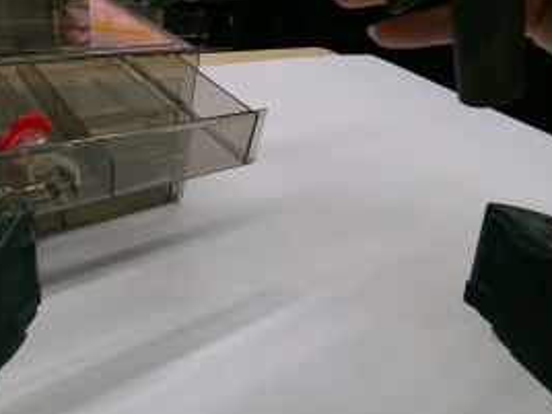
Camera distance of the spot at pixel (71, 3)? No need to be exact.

The spot at pixel (71, 3) has a depth from the camera of 0.29 m.

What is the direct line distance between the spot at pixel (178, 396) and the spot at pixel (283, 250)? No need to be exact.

Straight-line distance, the spot at pixel (178, 396) to the spot at pixel (283, 250): 0.12 m.

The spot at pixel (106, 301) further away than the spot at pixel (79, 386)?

Yep

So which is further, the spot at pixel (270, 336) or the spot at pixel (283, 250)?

Between the spot at pixel (270, 336) and the spot at pixel (283, 250), the one lying at greater depth is the spot at pixel (283, 250).

